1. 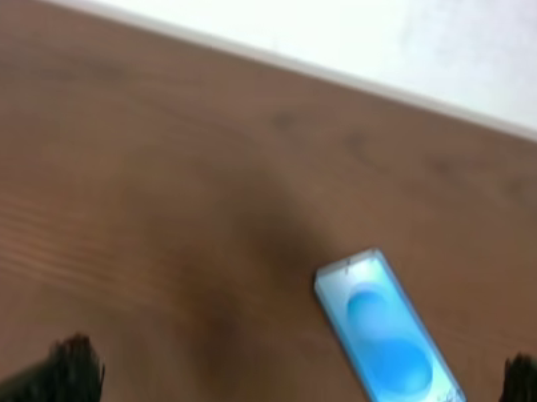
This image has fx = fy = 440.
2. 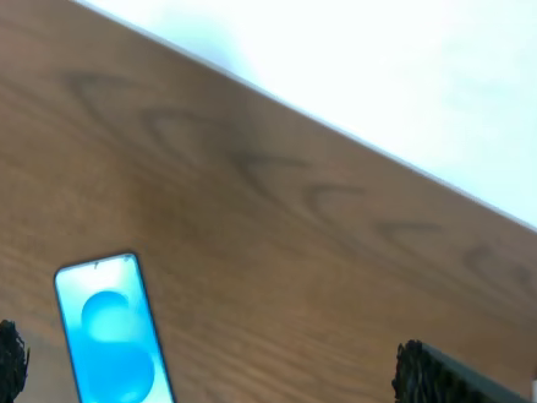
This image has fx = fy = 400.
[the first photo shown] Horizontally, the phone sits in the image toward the right.
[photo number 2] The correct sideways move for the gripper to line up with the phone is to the left.
